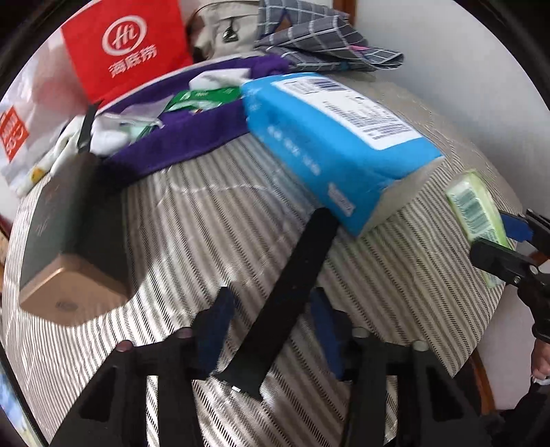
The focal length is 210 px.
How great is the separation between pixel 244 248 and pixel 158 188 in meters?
0.104

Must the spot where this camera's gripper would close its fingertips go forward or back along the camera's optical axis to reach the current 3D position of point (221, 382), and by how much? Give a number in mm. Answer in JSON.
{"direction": "back", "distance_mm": 30}

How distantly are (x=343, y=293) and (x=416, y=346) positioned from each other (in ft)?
0.214

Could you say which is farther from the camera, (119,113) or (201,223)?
(119,113)

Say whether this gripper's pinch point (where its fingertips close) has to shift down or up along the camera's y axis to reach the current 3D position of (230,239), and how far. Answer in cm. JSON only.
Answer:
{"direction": "up", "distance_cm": 3.4}

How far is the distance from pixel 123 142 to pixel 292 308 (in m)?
0.228

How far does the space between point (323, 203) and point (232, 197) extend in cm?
6.9

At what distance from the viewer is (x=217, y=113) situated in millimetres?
167

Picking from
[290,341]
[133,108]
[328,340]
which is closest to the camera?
[328,340]

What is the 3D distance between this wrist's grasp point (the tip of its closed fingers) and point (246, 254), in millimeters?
30

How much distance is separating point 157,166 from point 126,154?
0.114 ft

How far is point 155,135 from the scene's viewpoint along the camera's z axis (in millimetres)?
153

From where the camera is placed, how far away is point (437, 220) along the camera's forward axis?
15.0cm

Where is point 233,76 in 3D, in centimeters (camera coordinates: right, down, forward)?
(-5.3, -22.3, 22.4)

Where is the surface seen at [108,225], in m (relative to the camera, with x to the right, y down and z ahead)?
(-0.121, -0.010, 0.123)

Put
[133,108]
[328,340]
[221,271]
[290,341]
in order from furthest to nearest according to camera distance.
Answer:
[133,108], [221,271], [290,341], [328,340]

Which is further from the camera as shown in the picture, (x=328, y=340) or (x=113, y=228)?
(x=113, y=228)

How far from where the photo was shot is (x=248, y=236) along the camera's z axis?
14.4 cm

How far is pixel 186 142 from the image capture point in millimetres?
171

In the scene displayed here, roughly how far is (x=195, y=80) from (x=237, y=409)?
369 millimetres

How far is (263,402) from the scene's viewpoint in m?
0.095

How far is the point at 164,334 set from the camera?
0.113m

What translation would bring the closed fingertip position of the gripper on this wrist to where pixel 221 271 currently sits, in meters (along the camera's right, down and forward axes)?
(-0.032, -0.014, 0.003)

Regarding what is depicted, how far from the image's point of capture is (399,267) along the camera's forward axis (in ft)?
0.430

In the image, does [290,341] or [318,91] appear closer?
[290,341]

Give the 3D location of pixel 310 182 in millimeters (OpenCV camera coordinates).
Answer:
(29, -42, 151)

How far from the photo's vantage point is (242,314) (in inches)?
4.74
